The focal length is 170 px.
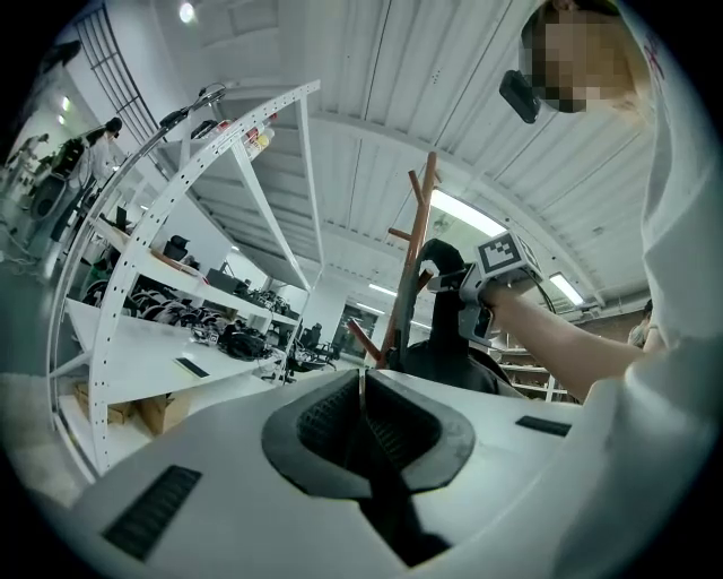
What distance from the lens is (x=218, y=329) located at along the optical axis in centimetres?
103.7

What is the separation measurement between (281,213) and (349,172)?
1116 millimetres

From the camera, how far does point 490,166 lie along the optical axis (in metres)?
1.23

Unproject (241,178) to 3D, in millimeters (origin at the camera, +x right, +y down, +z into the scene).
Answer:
(-412, -381, 455)

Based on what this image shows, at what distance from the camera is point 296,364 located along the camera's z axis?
221.0 cm

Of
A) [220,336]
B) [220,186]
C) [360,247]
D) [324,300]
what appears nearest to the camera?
[220,186]

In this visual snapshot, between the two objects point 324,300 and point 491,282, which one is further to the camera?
point 324,300

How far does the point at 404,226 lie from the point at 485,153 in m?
1.52

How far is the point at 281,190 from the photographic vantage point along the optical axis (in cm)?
108.3

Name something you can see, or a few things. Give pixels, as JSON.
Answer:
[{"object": "backpack", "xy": [446, 338]}]

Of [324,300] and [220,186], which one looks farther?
[324,300]

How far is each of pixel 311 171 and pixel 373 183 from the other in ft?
4.42

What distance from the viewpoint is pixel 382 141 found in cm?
127.2

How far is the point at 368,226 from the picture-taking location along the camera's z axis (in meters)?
2.84

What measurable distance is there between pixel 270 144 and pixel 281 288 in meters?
1.80

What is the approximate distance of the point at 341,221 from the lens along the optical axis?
114.45 inches

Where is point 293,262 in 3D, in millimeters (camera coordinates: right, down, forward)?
(-510, -193, 1227)

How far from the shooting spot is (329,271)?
4.64 m
